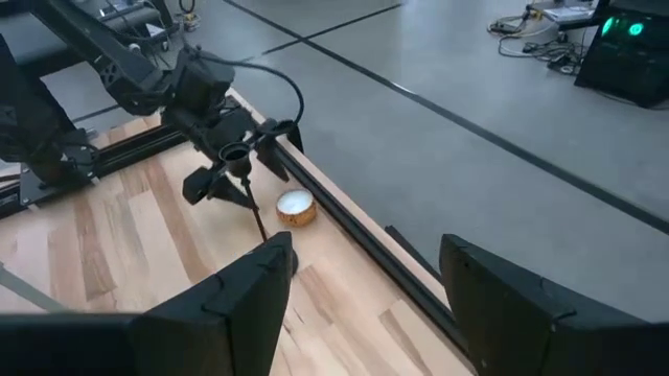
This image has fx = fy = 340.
**Question:** How far back from the lens is the spot at pixel 73,237? Tell me briefly.
**Answer:** Depth: 55.7 cm.

**Question:** What distance separates the spot at pixel 503,47 from the spot at pixel 431,216? Tell me briefly.
**Answer:** About 192.1 cm apart.

**Question:** How far are the spot at pixel 280,203 and the spot at pixel 606,106 from each other? Tell me briefly.
**Answer:** roughly 235.7 cm

